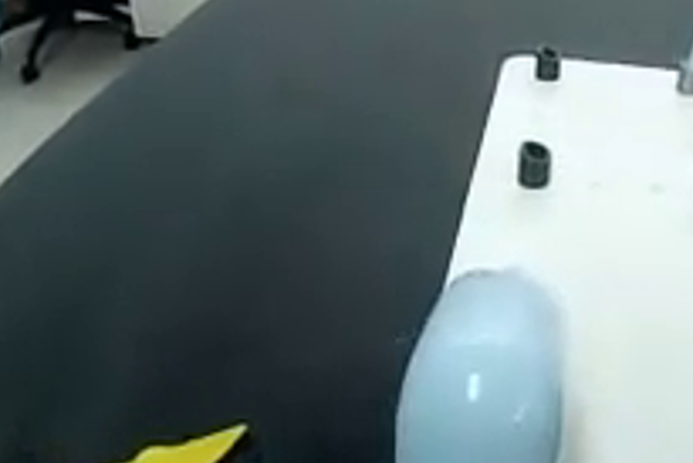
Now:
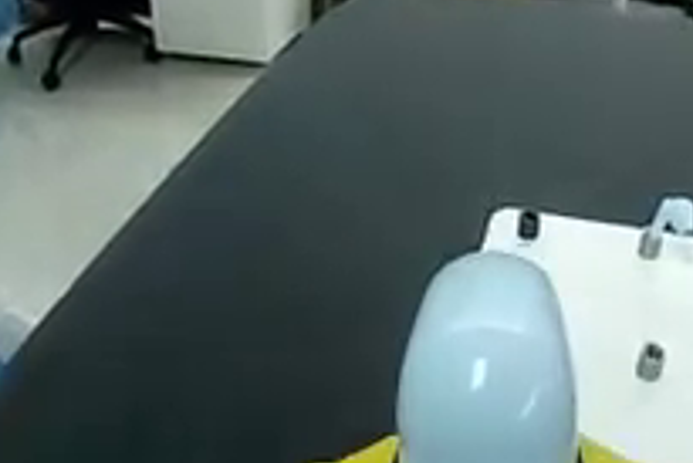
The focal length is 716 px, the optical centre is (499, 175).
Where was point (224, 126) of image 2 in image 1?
[196, 14]
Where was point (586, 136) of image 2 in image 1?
[597, 2]
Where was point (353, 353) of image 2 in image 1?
[345, 199]
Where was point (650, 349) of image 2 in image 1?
out of view
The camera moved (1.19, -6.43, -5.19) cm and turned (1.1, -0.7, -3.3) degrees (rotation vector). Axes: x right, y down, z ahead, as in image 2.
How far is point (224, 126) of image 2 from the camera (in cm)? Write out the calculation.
Match in image 1: (196, 14)
Lens distortion: too large to triangulate
Depth by eye ≈ 43.7 cm
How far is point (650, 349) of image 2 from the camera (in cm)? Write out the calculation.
Match in image 1: out of view, so can't triangulate
Depth by eye ≈ 27.7 cm
